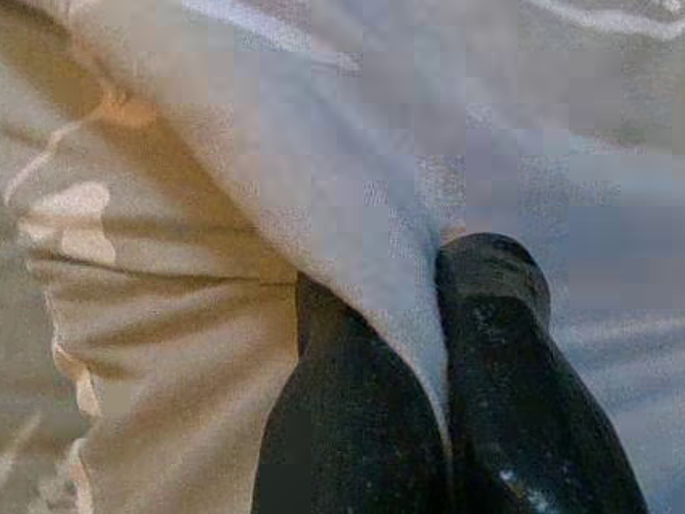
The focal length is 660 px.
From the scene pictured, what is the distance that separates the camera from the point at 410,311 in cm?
6.8

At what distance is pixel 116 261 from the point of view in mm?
118

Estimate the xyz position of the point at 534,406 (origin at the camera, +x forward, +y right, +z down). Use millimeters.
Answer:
(59, 18, 14)

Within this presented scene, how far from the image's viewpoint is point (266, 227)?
73mm

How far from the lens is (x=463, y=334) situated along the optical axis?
0.066 metres

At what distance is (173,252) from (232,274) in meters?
0.013

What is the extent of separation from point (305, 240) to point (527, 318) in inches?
0.98

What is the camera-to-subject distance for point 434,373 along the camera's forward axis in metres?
0.064

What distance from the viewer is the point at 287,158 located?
0.249 feet

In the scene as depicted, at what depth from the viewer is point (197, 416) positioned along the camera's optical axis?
0.108 m

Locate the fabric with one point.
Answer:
[619,166]

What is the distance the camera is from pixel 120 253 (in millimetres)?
117

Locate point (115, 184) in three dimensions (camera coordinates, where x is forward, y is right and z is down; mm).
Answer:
(120, -41, -13)
